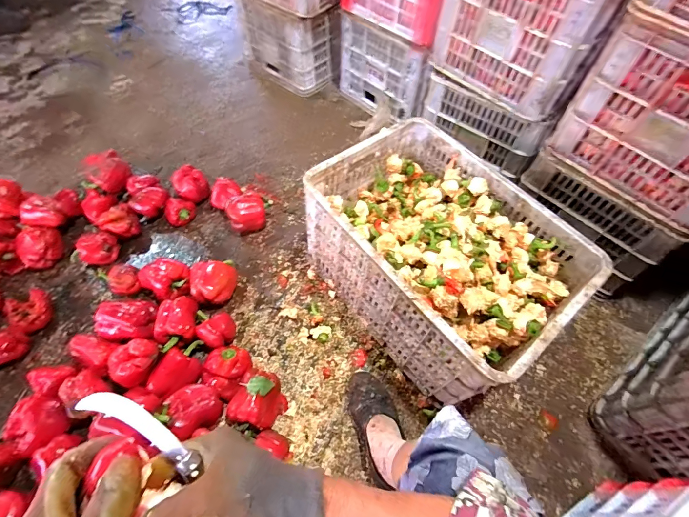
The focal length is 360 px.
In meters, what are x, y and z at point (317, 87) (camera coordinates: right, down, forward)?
(-0.100, -0.642, 1.353)

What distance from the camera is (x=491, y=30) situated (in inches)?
31.18

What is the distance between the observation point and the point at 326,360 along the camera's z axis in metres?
0.815

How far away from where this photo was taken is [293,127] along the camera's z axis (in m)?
1.224

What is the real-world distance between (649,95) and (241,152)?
102.4cm

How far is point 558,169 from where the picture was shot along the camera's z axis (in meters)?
0.821

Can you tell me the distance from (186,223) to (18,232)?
0.389 meters

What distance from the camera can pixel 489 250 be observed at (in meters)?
0.694

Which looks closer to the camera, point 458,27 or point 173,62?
point 458,27

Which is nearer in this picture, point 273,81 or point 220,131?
point 220,131

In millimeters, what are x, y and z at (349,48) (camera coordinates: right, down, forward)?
(15, -694, 1190)

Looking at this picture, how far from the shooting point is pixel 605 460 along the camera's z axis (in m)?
0.755

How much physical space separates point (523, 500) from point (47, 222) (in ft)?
3.704

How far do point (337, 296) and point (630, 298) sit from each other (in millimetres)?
764

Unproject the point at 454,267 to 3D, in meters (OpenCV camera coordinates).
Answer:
(0.181, 0.015, 0.597)

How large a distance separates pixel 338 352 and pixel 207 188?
59.0 cm

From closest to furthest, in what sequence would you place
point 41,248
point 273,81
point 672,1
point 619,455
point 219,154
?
point 672,1
point 619,455
point 41,248
point 219,154
point 273,81

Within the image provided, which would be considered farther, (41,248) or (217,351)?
(41,248)

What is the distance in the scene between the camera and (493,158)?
996 millimetres

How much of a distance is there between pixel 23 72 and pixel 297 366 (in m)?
1.525

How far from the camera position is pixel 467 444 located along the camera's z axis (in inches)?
13.70

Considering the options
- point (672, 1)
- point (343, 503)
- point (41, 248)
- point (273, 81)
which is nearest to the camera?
point (343, 503)

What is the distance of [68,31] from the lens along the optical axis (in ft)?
4.853
